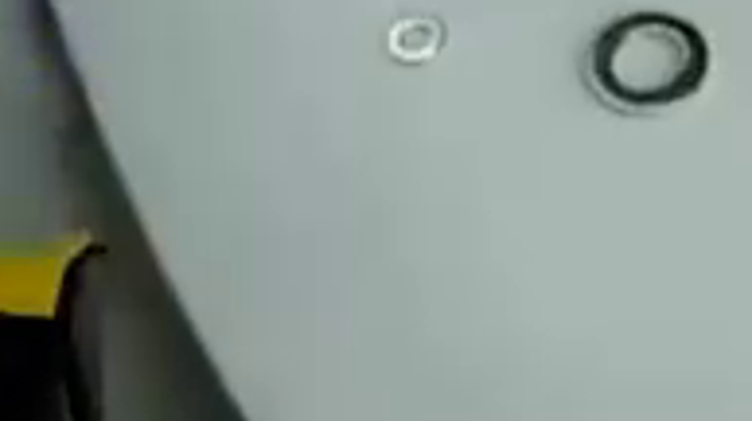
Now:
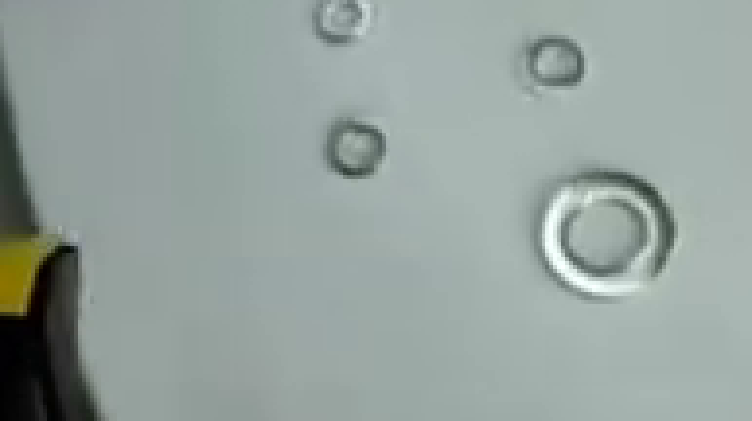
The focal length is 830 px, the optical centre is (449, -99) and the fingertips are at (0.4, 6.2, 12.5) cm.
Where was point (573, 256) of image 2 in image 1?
[620, 84]
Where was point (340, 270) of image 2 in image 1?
[408, 143]
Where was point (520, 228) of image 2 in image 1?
[567, 71]
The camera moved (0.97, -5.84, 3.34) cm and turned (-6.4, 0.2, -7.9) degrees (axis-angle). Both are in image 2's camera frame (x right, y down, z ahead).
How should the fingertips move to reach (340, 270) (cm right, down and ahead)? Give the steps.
In image 1: (408, 143)
Lens distortion: too large to triangulate
Estimated depth ≈ 20.8 cm
Right of the camera ≈ -2.9 cm
Down from the camera ≈ 10.0 cm
From the fingertips = (right, down, depth) - fingertips = (-2.9, 10.0, 20.8) - (0.4, 6.2, 12.5) = (-3.3, 3.8, 8.3) cm
Between the fingers? no
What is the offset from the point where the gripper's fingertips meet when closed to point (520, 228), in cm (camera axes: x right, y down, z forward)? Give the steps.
In image 1: (567, 71)
Lens distortion: large, but it mostly cancels out here
With the camera's turn undone = (567, 71) rotated by (6.4, -0.2, 7.9) degrees = (544, -10)
Disparity in y = -10 - 228 = -238 px
Pixels from centre = -10 - (-99) = 89 px
Depth = (focal length × move down - pixels from centre × move ahead) / disparity = (830 × (-5.84) - 89 × 3.34) / (-238) = (-4847.2 - 297.26) / (-238) = -5144.46 / (-238) = 21.6 cm
Right of the camera ≈ 2.0 cm
Down from the camera ≈ 9.0 cm
From the fingertips = (right, down, depth) - fingertips = (2.0, 9.0, 21.6) - (0.4, 6.2, 12.5) = (1.6, 2.8, 9.1) cm
Between the fingers? no
